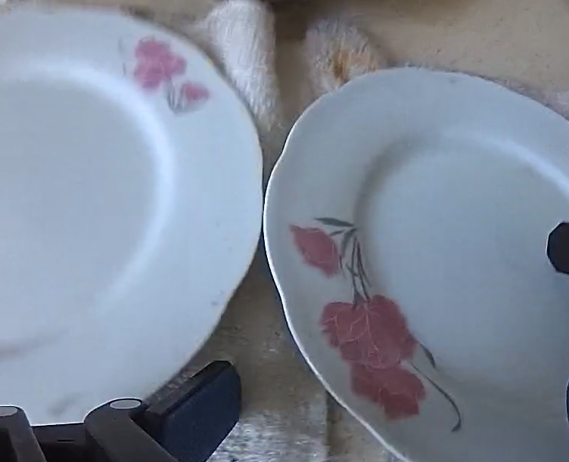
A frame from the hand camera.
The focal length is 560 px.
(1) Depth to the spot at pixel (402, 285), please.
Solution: 175 millimetres
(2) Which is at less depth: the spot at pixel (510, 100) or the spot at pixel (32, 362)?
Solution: The spot at pixel (32, 362)
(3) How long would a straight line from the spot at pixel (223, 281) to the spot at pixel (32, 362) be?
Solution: 57 millimetres
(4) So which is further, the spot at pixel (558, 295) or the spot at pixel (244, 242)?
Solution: The spot at pixel (558, 295)
